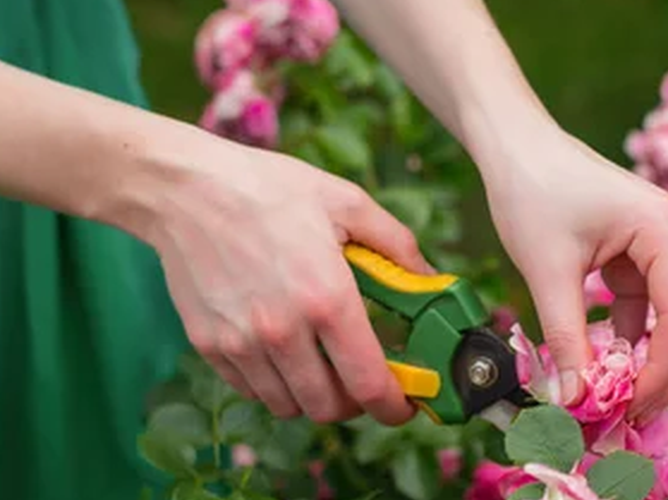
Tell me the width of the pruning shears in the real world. 0.046 meters
